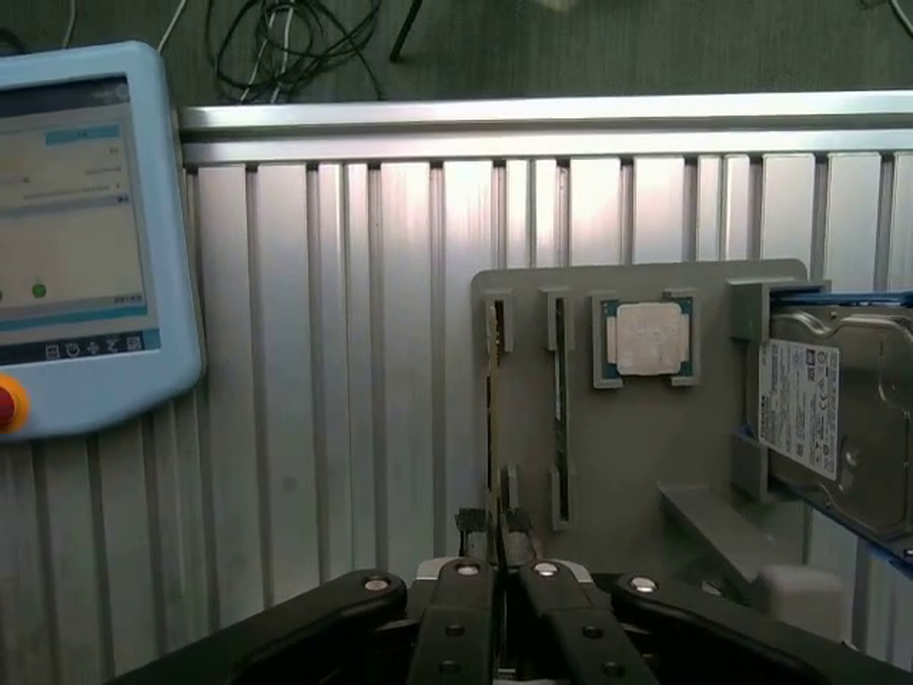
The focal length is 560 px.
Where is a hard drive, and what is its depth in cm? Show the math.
Location: (832, 403)
Edges: (830, 294), (830, 514)
Apparent size = 514 - 294 = 220 px
Real size: about 10.4 cm
Depth = focal length * real size / apparent size = 560 * 10.4 / 220 = 26.5 cm
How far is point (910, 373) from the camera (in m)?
0.206
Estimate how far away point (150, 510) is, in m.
0.377
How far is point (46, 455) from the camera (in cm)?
37.5
